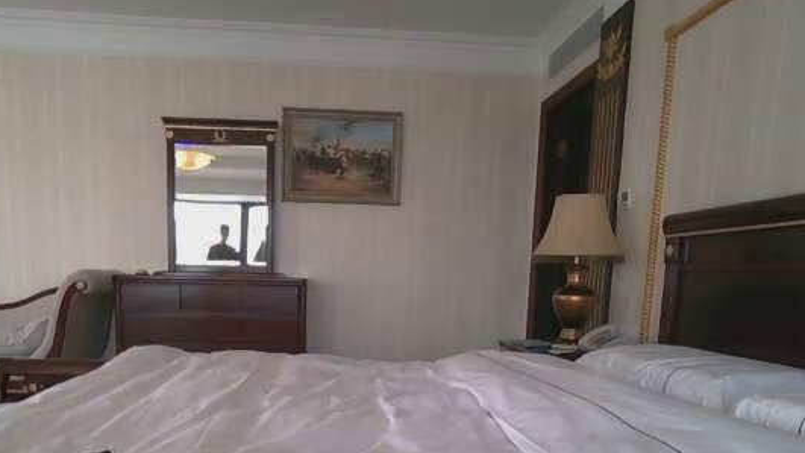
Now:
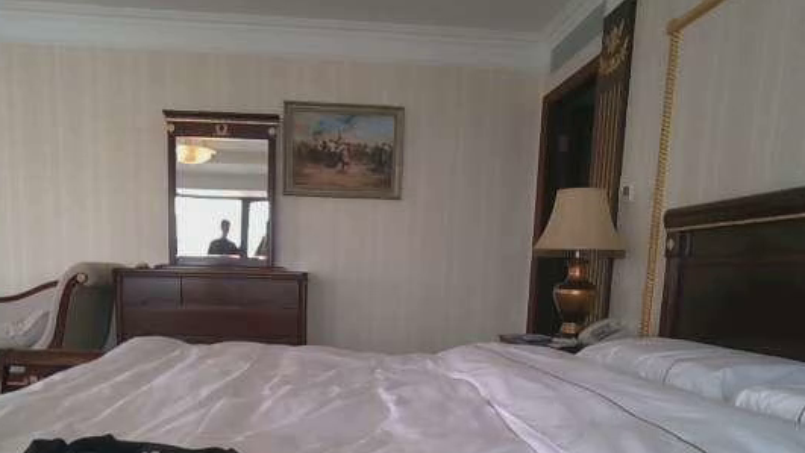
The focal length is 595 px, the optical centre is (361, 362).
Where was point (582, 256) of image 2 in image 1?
[581, 262]
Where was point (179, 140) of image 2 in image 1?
[178, 146]
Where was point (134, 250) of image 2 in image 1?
[133, 257]
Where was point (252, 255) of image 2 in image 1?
[251, 260]
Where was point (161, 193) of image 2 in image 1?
[160, 199]
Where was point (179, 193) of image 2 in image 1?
[178, 198]
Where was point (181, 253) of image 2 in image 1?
[180, 260]
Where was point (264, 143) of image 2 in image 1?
[263, 149]
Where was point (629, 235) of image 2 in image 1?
[628, 241]
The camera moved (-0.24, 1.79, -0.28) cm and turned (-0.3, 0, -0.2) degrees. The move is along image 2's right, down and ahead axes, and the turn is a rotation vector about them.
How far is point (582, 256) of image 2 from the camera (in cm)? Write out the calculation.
Same point in image 1: (581, 262)
Lens distortion: small
With the camera's turn undone = (581, 262) rotated by (0.3, 0, 0.2) degrees = (582, 260)
Parallax in y = 260 - 256 = 4 px, too small to triangulate
Depth ≈ 283.3 cm
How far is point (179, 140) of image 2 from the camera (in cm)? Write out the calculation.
Same point in image 1: (178, 146)
Lens distortion: small
With the camera's turn undone = (178, 146) rotated by (0.3, 0, 0.2) degrees = (178, 142)
Parallax in y = 142 - 140 = 2 px, too small to triangulate
Depth ≈ 373.0 cm
